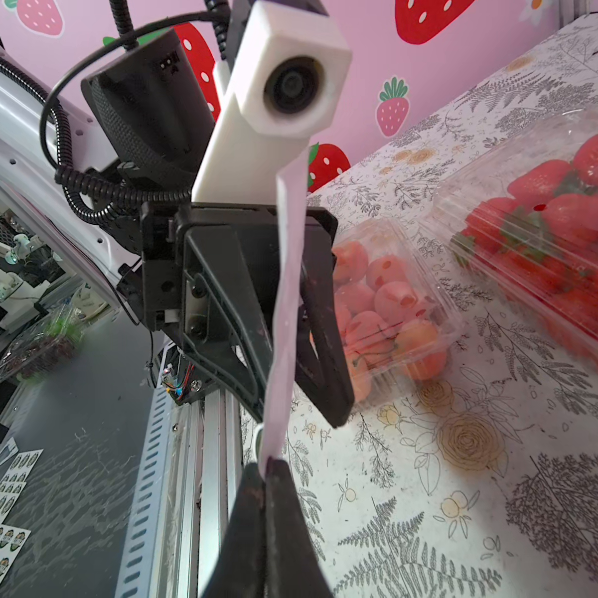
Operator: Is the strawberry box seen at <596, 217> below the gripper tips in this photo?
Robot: No.
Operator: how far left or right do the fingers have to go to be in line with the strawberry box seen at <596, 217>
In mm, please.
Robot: 221 millimeters to the right.
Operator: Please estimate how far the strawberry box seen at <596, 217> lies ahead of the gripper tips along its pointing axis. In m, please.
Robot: 0.161 meters.
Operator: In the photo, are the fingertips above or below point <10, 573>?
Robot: Above.
